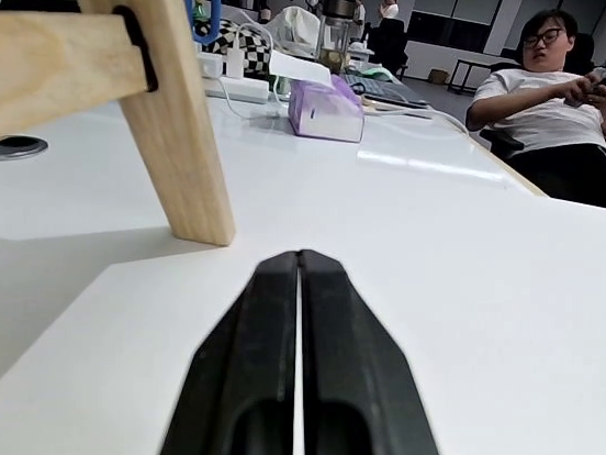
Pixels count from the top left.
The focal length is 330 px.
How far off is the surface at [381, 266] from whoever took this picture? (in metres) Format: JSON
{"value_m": 0.215}
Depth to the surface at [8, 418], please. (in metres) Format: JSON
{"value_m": 0.100}
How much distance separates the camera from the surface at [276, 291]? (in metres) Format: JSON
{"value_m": 0.076}
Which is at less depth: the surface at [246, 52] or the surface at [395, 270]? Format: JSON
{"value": "surface at [395, 270]"}
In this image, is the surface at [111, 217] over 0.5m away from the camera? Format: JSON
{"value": false}
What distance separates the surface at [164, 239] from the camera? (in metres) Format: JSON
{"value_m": 0.200}
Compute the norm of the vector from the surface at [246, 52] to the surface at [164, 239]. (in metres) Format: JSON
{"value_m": 0.607}
